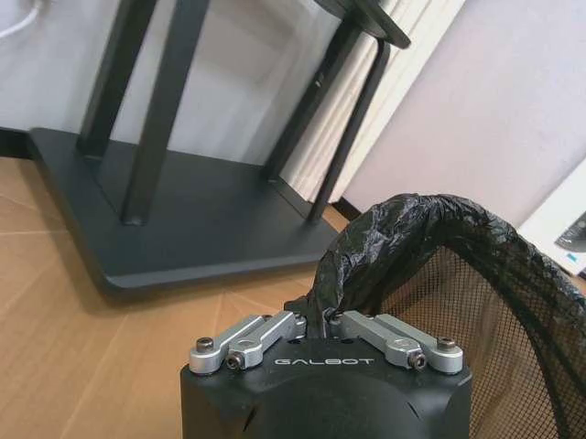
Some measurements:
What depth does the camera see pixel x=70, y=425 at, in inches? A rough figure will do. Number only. 16
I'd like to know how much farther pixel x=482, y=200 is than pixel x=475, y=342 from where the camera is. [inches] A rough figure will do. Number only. 36
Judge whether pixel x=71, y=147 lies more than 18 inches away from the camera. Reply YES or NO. YES
